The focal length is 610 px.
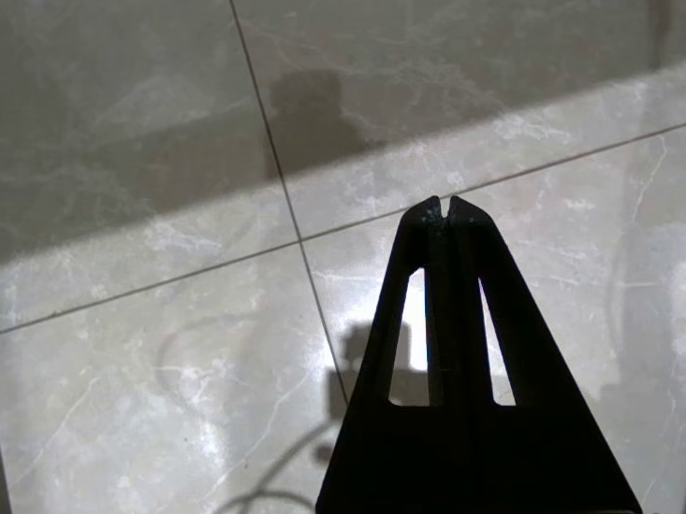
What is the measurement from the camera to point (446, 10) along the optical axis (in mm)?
733

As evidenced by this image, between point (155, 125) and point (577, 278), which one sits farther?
point (155, 125)

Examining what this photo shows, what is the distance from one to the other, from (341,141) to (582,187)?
283 millimetres

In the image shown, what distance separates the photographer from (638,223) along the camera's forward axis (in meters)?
0.667

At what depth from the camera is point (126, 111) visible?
0.740 m

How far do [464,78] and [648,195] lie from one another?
253 mm

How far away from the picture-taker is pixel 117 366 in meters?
0.685

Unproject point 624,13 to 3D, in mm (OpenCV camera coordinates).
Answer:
(346, -300, 717)

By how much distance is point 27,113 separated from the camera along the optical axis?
2.464ft

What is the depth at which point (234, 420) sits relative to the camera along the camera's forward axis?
2.182ft

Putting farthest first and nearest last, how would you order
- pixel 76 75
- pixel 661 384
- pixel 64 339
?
pixel 76 75 > pixel 64 339 > pixel 661 384

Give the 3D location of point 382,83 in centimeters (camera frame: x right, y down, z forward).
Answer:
(4.8, -20.6, 72.0)

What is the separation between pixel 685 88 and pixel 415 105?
1.063ft

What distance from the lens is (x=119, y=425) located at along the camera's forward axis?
67.4 centimetres

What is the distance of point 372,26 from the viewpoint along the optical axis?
0.735 metres

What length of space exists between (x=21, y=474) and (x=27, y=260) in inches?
9.10

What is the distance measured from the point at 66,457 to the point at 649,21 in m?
0.837

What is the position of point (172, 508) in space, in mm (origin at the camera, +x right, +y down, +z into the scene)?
(-176, 263, 655)

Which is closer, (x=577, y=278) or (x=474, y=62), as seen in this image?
(x=577, y=278)

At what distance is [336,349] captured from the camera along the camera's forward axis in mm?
668

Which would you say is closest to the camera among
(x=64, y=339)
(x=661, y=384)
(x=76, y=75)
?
(x=661, y=384)

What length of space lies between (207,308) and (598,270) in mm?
437
